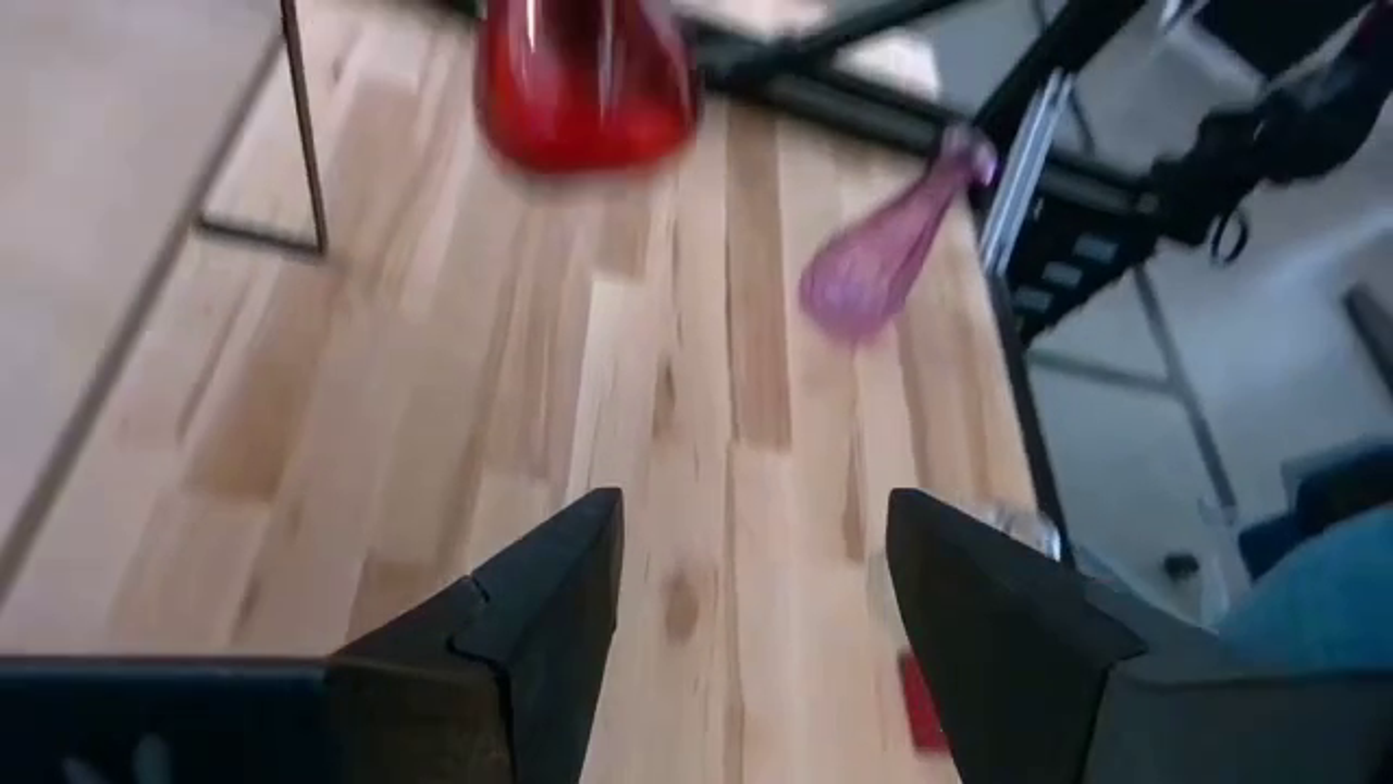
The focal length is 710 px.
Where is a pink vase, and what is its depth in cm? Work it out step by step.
Position in the image: (867, 262)
Edge pixels: (818, 321), (991, 149)
Span in pixels = √((991 - 818)² + (321 - 149)²) = 244 px
Physical span ≈ 15.3 cm
Depth = focal length × physical span / span in pixels = 710 × 15.3 / 244 = 44.5 cm
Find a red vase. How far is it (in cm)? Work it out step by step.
Position in the image: (588, 96)
Edge pixels: (477, 87), (697, 87)
Span in pixels = 697 - 477 = 220 px
Physical span ≈ 6.0 cm
Depth = focal length × physical span / span in pixels = 710 × 6.0 / 220 = 19.4 cm
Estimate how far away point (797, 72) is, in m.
0.580
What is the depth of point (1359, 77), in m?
0.595
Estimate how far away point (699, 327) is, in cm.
44.9
